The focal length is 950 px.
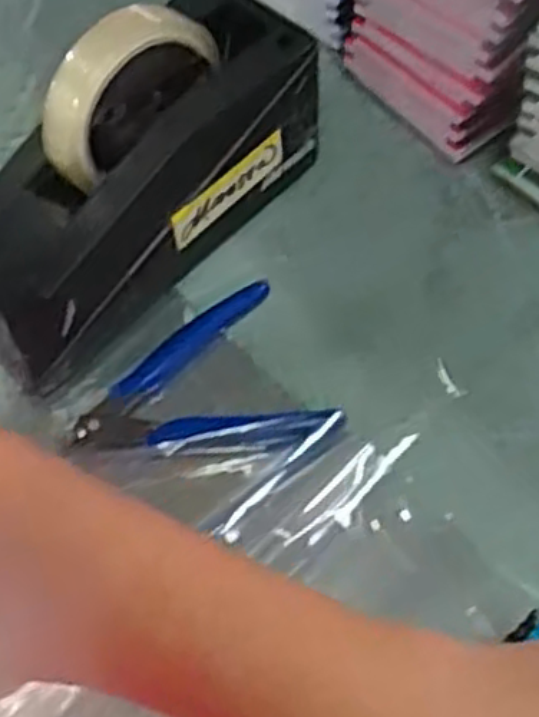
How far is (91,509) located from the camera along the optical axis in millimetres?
254

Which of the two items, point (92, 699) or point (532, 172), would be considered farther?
point (532, 172)

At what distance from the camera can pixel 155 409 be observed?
0.457 metres

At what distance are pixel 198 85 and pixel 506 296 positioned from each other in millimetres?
184

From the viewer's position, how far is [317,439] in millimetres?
418

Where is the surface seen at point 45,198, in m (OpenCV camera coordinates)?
(-0.108, -0.077, 0.456)

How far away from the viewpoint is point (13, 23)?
57.1cm

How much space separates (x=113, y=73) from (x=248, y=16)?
0.305 feet

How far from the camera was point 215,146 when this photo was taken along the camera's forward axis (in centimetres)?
43.7

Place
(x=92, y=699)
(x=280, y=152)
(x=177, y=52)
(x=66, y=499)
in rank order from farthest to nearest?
(x=280, y=152) > (x=177, y=52) > (x=92, y=699) > (x=66, y=499)

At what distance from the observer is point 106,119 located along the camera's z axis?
416 millimetres

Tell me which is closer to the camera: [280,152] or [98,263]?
[98,263]

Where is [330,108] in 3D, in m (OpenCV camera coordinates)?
(0.036, -0.146, 0.544)

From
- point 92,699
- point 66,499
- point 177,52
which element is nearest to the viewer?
point 66,499

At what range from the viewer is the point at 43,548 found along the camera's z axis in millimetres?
246

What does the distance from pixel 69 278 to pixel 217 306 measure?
7.9cm

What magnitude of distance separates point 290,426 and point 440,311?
100 millimetres

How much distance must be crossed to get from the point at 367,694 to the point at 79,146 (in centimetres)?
27.6

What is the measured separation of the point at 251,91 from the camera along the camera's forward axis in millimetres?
437

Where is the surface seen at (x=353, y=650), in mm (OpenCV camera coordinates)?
(21, 71, 239)

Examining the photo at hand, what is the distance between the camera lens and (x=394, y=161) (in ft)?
1.717

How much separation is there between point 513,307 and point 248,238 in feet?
0.461
